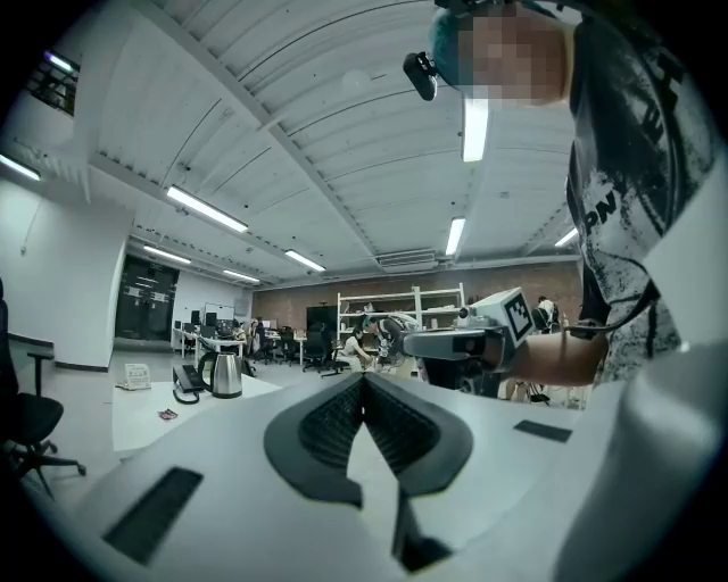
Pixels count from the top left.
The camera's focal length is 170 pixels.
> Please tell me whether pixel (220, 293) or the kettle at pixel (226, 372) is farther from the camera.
Pixel (220, 293).
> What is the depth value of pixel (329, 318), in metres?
4.75 meters.
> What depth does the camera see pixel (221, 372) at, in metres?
0.62 meters.
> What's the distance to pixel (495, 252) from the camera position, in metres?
3.76 meters.
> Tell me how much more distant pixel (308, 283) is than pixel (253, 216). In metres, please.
2.50 meters.
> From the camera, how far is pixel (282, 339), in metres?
4.45 meters.
